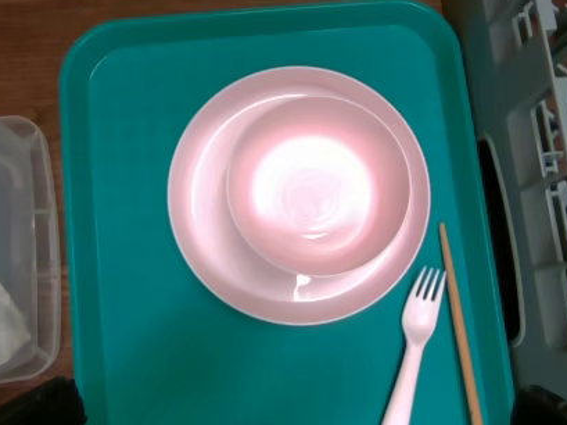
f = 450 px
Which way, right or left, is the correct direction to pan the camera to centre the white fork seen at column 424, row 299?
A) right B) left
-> A
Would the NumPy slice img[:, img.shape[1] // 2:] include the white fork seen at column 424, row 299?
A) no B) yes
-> B
